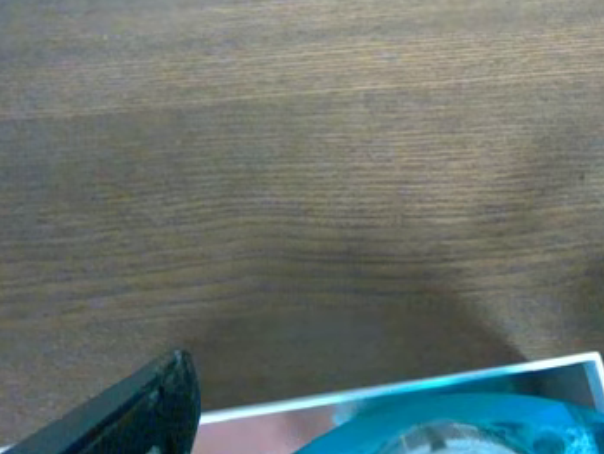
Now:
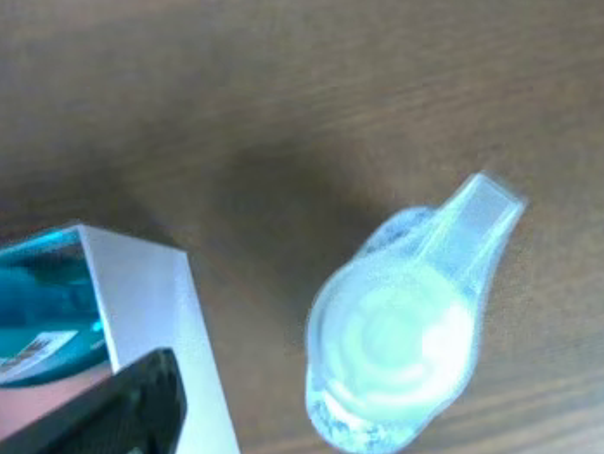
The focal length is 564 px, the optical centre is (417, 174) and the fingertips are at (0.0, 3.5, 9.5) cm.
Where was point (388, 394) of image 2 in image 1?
out of view
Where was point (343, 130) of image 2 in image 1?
out of view
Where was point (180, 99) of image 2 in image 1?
[531, 185]
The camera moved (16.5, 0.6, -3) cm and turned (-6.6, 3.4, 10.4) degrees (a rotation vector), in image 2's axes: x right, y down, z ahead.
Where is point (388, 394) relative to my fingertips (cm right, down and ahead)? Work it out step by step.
In image 1: out of view, so can't triangulate
Estimated depth ≈ 11.3 cm
Right of the camera = (x - centre x) * depth / focal length = (388 - 417) * 11.3 / 564 = -0.6 cm
Down from the camera = (y - centre y) * depth / focal length = (394 - 174) * 11.3 / 564 = 4.4 cm
Offset = (right, down, depth) - fingertips = (-0.6, 4.4, 11.3) - (0.0, 3.5, 9.5) = (-0.6, 0.9, 1.8) cm
Between the fingers? maybe
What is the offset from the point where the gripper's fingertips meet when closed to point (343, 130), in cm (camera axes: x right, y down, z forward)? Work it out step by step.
In image 1: out of view, so can't triangulate
Estimated depth ≈ 29.9 cm
Right of the camera = (x - centre x) * depth / focal length = (343 - 417) * 29.9 / 564 = -3.9 cm
Down from the camera = (y - centre y) * depth / focal length = (130 - 174) * 29.9 / 564 = -2.3 cm
Offset = (right, down, depth) - fingertips = (-3.9, -2.3, 29.9) - (0.0, 3.5, 9.5) = (-3.9, -5.8, 20.4) cm
Between the fingers? no
